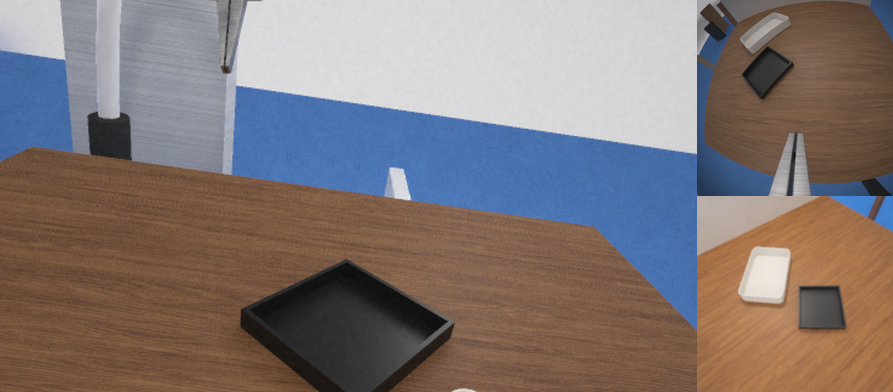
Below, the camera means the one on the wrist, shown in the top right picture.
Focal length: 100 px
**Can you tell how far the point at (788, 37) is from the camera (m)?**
0.434 m

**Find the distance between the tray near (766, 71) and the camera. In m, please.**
0.411 m

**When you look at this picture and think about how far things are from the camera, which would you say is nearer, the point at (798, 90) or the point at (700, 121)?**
The point at (798, 90)

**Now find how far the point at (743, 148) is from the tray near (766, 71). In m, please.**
0.351 m

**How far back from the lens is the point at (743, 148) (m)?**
0.366 m

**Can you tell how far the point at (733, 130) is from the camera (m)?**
0.398 m

